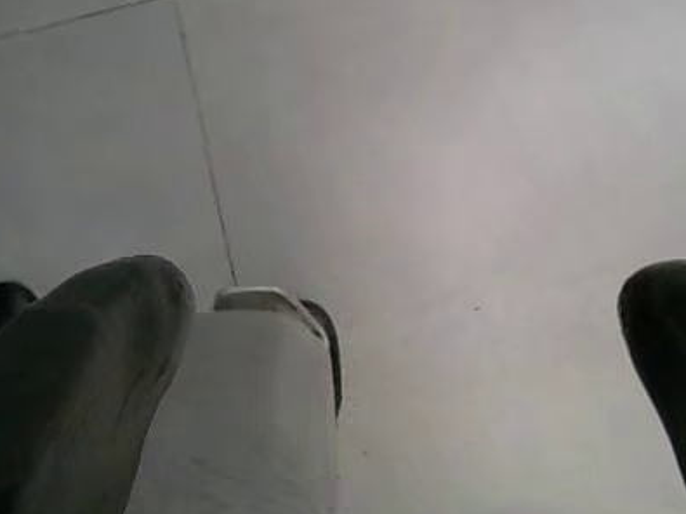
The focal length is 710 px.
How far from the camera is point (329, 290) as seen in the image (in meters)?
0.624

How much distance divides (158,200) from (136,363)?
571 millimetres

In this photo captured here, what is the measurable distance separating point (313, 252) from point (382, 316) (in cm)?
8.3

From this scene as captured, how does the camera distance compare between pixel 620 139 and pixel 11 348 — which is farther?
pixel 620 139

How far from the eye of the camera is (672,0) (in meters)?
0.586

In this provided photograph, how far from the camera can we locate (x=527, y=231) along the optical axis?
60.6cm

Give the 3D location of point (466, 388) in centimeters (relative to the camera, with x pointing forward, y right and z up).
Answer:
(62.0, 10.8, -11.4)

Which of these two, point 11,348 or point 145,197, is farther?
point 145,197

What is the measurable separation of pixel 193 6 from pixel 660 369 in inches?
23.76

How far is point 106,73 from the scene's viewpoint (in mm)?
631

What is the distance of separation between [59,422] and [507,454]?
1.979 ft

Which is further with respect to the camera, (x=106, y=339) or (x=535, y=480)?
(x=535, y=480)

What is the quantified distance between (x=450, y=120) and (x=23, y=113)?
0.389m

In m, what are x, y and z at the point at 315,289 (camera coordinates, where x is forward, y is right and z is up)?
(0.625, -0.024, -0.028)

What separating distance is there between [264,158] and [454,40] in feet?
0.640

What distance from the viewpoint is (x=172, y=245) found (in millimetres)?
635

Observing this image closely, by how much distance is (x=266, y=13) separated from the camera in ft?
2.012

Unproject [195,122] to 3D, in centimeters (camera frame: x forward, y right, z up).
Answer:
(62.6, -13.2, 12.1)

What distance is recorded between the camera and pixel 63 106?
25.05 inches

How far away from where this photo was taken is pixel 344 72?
61.0 cm

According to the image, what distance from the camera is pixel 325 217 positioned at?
0.620 meters
